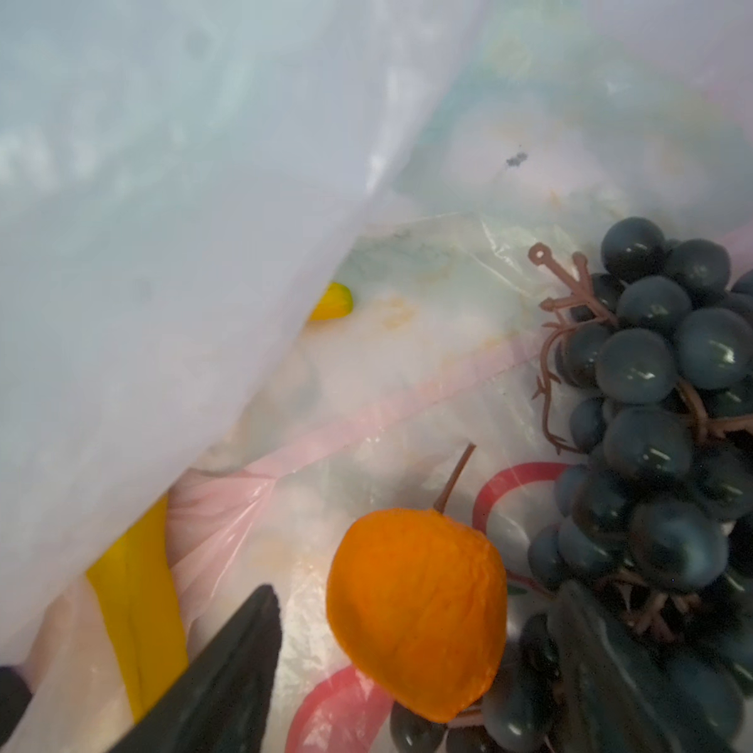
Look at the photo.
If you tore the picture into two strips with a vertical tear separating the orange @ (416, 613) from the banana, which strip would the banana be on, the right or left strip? left
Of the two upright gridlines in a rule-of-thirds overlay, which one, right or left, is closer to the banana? left
